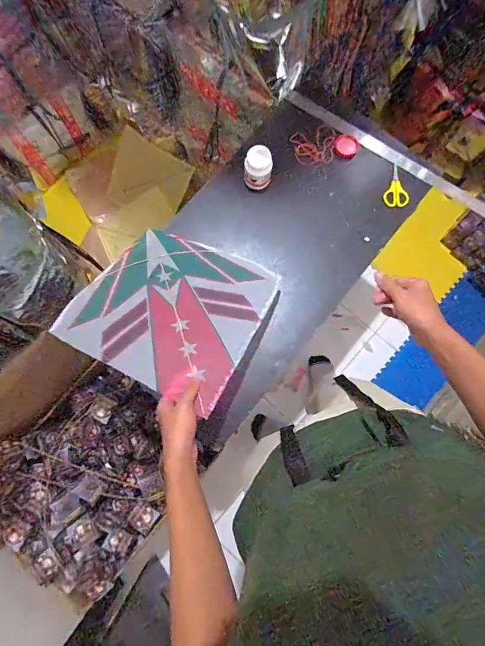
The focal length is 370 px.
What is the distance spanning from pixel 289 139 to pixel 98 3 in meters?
0.704

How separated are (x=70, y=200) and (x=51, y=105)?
380 mm

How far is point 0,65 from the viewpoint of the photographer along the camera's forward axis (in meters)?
1.186

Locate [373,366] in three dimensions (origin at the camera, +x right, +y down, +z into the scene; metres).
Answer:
(0.528, 0.174, 1.490)

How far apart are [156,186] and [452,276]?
130.8 centimetres

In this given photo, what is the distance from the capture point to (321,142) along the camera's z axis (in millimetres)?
859

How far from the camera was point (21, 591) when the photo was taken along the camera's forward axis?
1.081 meters

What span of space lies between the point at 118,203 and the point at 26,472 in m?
1.135

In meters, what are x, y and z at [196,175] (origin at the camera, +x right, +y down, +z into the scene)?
(-0.176, -0.565, 1.414)

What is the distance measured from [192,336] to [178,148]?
3.201 feet

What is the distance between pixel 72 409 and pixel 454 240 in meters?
1.539

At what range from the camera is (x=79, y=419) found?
1006mm

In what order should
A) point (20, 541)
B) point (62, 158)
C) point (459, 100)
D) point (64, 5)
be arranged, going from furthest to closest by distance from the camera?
point (62, 158), point (459, 100), point (64, 5), point (20, 541)

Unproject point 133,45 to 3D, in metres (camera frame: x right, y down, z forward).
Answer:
(-0.315, -0.802, 1.067)

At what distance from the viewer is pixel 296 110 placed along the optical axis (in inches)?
36.15

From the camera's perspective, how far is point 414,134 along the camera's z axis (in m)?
1.529

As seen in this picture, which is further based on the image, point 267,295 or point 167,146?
point 167,146

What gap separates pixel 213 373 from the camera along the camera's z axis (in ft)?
2.050

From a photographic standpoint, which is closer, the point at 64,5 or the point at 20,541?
the point at 20,541

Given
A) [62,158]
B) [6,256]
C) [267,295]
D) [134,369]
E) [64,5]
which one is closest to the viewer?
[6,256]

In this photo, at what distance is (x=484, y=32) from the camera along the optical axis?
1154 millimetres

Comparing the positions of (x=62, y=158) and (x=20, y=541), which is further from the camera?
(x=62, y=158)

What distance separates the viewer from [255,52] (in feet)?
2.719
